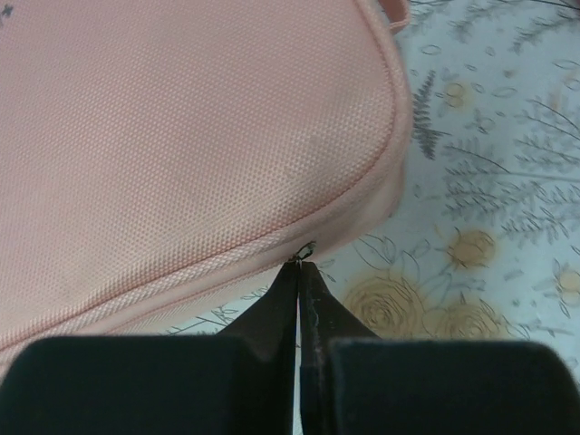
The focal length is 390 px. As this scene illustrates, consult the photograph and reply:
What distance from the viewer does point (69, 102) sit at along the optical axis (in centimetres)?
14.5

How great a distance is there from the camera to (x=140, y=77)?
13.5 centimetres

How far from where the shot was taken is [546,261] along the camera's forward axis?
0.589 ft

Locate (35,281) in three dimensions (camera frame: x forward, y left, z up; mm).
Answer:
(143, 92, -23)

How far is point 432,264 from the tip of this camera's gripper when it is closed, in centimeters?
8.0

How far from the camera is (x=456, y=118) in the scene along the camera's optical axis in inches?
7.91

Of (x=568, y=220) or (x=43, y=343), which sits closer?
(x=43, y=343)

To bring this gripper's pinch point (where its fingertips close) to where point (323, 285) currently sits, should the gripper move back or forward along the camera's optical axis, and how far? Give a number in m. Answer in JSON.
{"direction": "back", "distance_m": 0.030}

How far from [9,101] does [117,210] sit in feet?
0.233

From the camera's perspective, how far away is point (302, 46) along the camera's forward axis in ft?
0.398

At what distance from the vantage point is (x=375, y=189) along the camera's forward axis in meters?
0.118

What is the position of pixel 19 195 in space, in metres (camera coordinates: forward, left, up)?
(0.150, 0.102, 0.008)

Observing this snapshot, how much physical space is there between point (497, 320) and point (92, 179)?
183 millimetres

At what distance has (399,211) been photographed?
0.659 ft

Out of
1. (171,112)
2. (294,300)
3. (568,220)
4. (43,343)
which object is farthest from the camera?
(568,220)

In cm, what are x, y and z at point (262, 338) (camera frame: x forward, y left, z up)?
(7.8, 0.5, -2.4)

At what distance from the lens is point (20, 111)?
0.153 m

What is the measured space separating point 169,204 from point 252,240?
0.030m

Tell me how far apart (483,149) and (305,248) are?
12.3 cm

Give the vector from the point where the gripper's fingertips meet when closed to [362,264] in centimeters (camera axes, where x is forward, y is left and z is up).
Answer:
(5.2, -3.3, -0.4)

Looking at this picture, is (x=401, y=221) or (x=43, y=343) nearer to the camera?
(x=43, y=343)

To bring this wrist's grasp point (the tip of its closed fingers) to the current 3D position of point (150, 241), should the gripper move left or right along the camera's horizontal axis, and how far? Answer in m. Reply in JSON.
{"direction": "left", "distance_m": 0.049}

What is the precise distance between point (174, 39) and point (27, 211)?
8.4 cm

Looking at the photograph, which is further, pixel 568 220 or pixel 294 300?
pixel 568 220

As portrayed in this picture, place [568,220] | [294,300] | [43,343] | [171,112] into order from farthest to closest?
[568,220], [171,112], [294,300], [43,343]

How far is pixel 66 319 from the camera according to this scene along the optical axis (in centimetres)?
13.8
